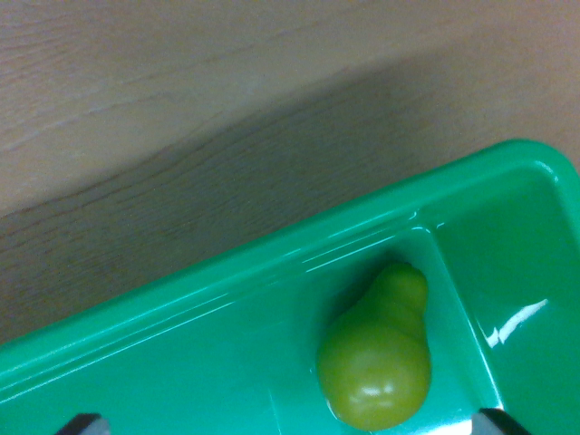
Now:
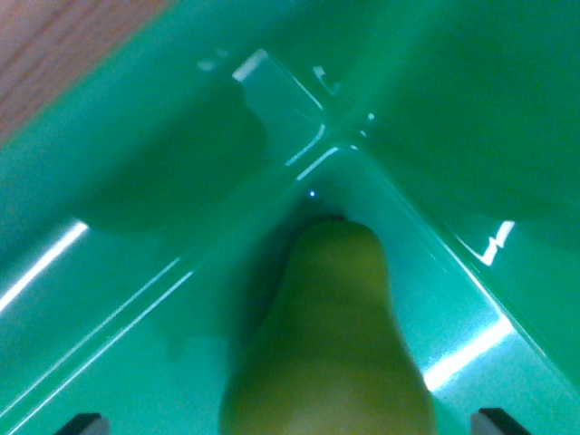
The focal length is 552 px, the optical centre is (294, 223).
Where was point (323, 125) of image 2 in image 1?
[415, 213]
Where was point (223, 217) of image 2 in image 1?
[346, 242]
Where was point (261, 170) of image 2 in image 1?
[375, 225]
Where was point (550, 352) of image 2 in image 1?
[497, 382]
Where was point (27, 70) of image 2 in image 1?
[275, 132]
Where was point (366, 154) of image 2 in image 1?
[433, 236]
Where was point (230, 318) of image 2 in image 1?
[329, 297]
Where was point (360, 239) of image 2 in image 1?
[418, 279]
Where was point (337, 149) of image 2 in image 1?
[419, 227]
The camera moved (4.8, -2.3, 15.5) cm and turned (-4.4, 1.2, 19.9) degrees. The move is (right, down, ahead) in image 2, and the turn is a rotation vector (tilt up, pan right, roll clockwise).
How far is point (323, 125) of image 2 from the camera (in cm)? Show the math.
Same point in image 1: (415, 213)
Lens distortion: small
Without the rotation = (415, 213) rotated by (4.4, -1.2, -19.9) degrees = (386, 133)
Parallax in x = 386 - 323 = 63 px
Pixels from centre = 386 - 294 = 92 px
Depth = (focal length · move right - pixels from centre · move ahead) / parallax = (552 · 4.8 - 92 · 15.5) / 63 = (2649.6 - 1426) / 63 = 1223.6 / 63 = 19.4 cm
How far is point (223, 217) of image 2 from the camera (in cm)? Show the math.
Same point in image 1: (346, 242)
Lens distortion: small
Without the rotation = (346, 242) rotated by (4.4, -1.2, -19.9) degrees = (331, 184)
Parallax in x = 331 - 223 = 108 px
Pixels from centre = 331 - 294 = 37 px
Depth = (focal length · move right - pixels from centre · move ahead) / parallax = (552 · 4.8 - 37 · 15.5) / 108 = (2649.6 - 573.5) / 108 = 2076.1 / 108 = 19.2 cm
